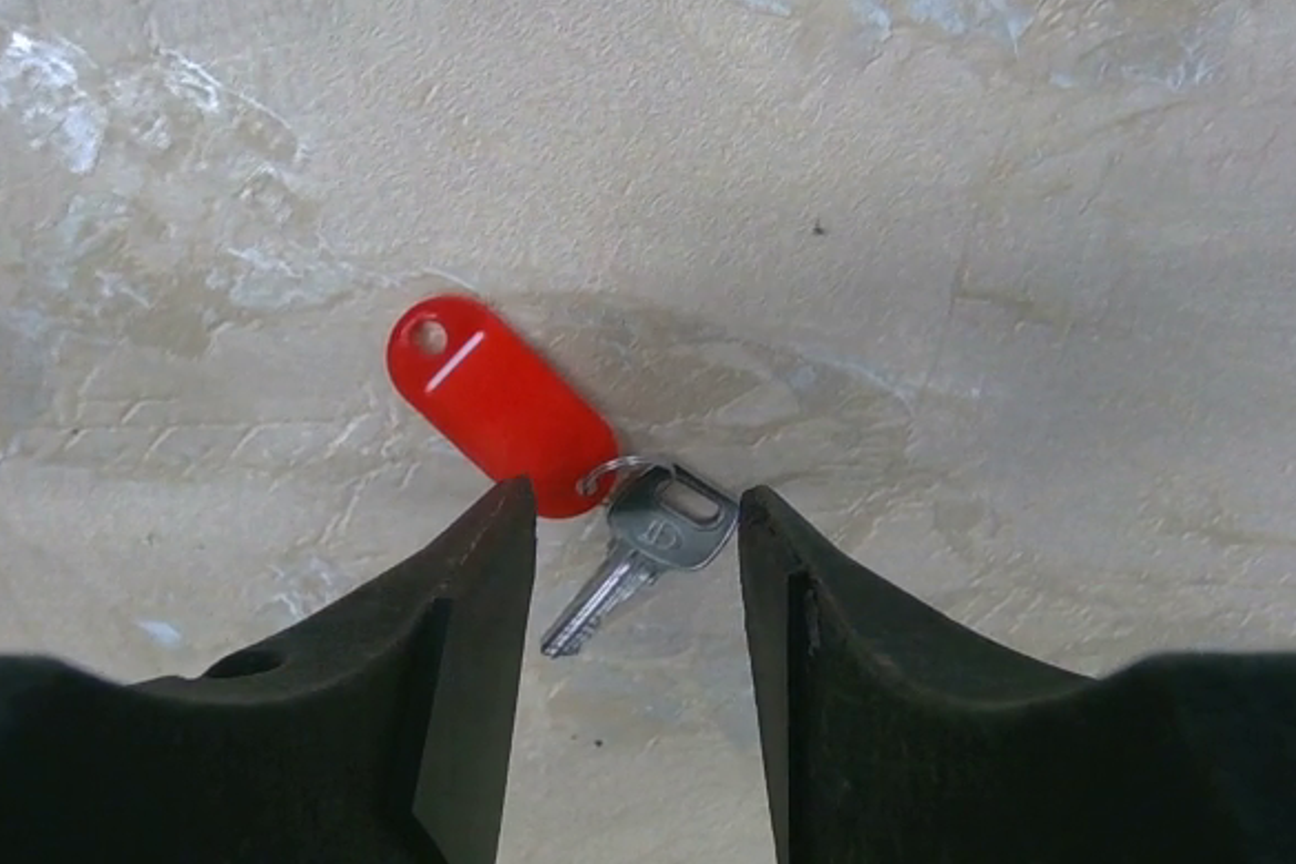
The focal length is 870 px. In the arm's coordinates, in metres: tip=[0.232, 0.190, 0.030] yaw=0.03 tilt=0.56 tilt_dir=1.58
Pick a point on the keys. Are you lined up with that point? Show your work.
Keys: at (639, 530)
Spot straight below the gripper: (634, 475)
Error right in the picture ≈ 0.001 m
Error up in the picture ≈ -0.012 m
Picture right, in the arm's axes = (cos(yaw), sin(yaw)) = (cos(0.03), sin(0.03)) = (1.000, 0.030)
Picture up, in the arm's axes = (-sin(yaw), cos(yaw)) = (-0.030, 1.000)
Move = error right × picture right + error up × picture up = 0.001 × (1.000, 0.030) + (-0.012) × (-0.030, 1.000) = (0.001, -0.012) m
Target = tip + move = (0.232, 0.190) + (0.001, -0.012) = (0.233, 0.178) m
Distance to move = √(0.001² + (-0.012)²) = 0.012 m
Lined up (within 0.02 m)? 0.012 < 0.02, so yes
